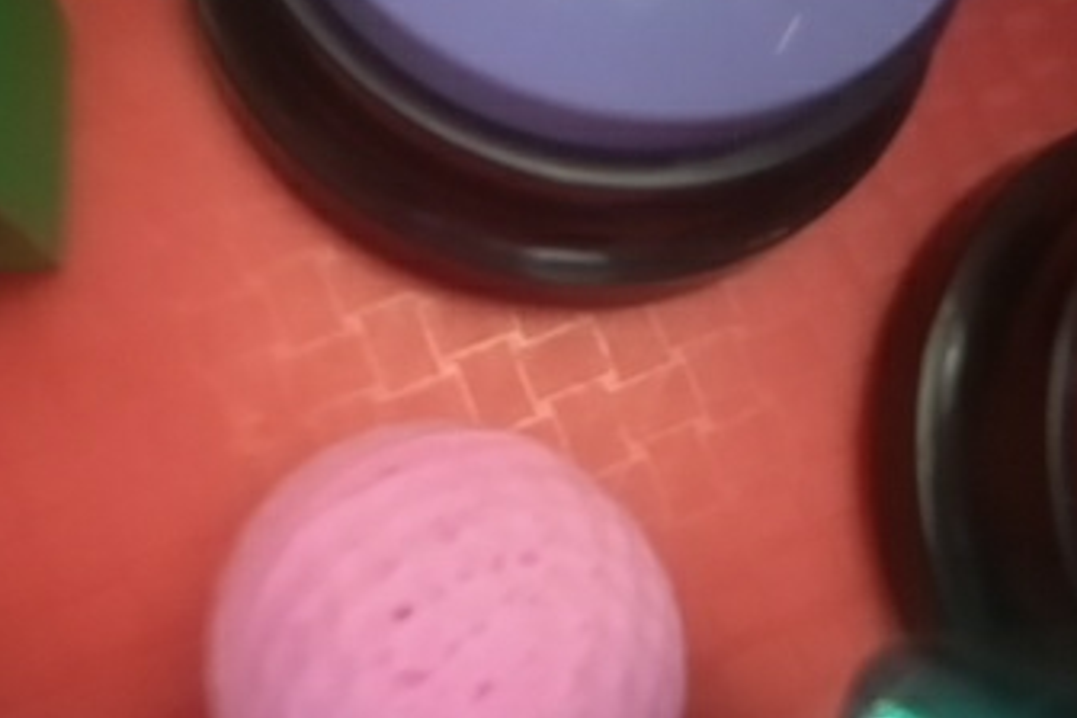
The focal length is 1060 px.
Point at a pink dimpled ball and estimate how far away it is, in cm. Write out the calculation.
Position in the image: (447, 645)
Edge pixels: (209, 666), (681, 666)
Size in the image = 681 - 209 = 472 px
Physical size ≈ 4.0 cm
Distance from the camera = focal length · physical size / size in the image = 1060 · 4.0 / 472 = 9.0 cm
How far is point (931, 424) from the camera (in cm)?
11.2
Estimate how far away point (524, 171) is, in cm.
9.6
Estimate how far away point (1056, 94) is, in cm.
13.2
